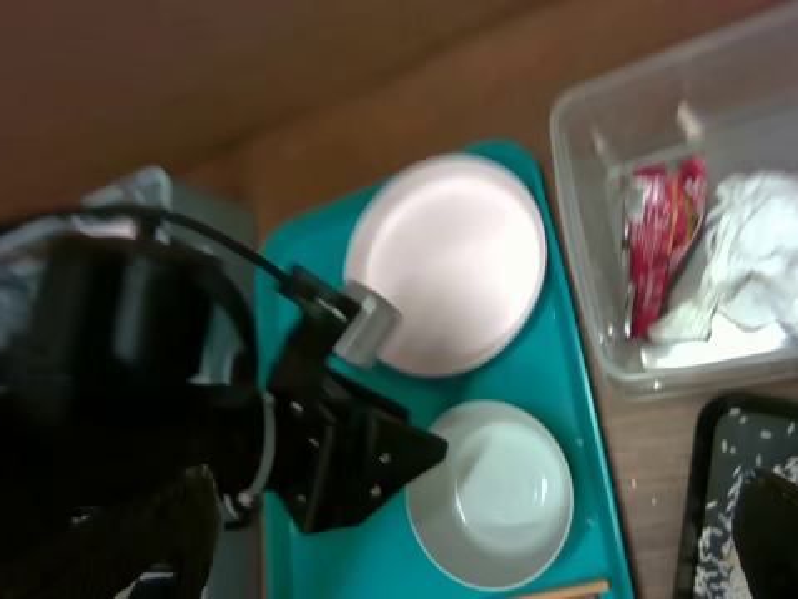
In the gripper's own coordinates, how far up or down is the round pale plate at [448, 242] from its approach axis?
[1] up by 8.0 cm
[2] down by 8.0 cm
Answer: 2
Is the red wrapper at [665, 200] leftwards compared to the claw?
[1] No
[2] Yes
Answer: 1
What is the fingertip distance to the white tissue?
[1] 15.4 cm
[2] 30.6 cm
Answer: 2
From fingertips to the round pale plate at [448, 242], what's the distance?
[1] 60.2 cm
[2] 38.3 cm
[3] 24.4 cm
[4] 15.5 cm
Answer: 2
